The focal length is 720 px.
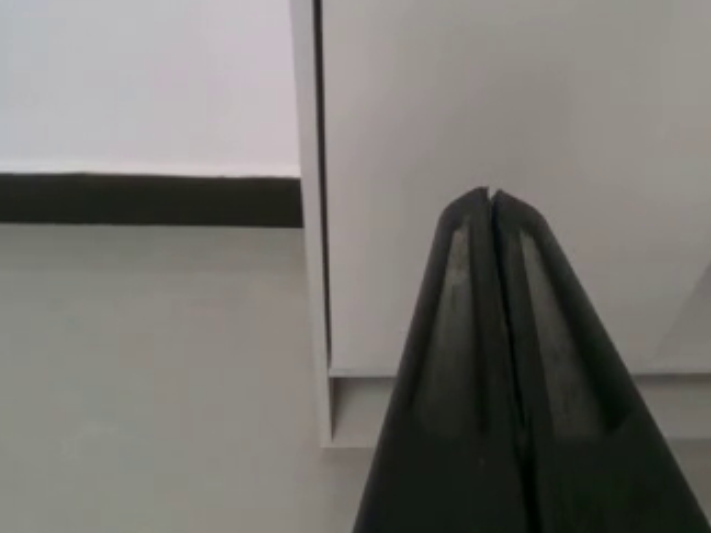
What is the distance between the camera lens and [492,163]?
29.5 centimetres

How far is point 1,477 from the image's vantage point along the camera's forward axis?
51.6 centimetres

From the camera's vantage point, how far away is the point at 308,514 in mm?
500

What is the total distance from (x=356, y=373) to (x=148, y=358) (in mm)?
209

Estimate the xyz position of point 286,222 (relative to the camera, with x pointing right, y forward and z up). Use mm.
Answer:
(-58, 626, 39)

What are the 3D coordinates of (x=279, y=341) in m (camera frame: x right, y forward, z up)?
(-0.057, 0.573, -0.057)

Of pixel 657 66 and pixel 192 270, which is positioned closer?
pixel 657 66

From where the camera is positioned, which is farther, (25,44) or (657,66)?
(25,44)

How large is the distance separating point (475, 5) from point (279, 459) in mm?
373

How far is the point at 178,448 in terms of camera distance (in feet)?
1.727

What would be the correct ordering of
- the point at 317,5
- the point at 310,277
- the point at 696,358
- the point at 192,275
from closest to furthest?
1. the point at 317,5
2. the point at 310,277
3. the point at 696,358
4. the point at 192,275

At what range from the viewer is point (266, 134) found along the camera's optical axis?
566mm

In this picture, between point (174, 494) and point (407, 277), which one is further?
point (174, 494)

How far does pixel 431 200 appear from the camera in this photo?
1.021ft

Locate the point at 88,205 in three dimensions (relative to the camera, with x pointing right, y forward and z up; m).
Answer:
(-0.216, 0.613, 0.051)

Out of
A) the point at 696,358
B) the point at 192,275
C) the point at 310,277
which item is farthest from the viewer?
the point at 192,275

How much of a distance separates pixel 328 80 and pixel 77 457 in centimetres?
37.4

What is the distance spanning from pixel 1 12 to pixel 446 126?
36.1 centimetres

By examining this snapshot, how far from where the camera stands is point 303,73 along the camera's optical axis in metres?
0.259

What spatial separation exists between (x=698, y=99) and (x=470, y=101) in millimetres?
90

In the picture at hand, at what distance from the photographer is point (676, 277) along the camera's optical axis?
35.7 cm

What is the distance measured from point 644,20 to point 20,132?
48.0 cm

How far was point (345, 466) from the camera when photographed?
1.703 feet
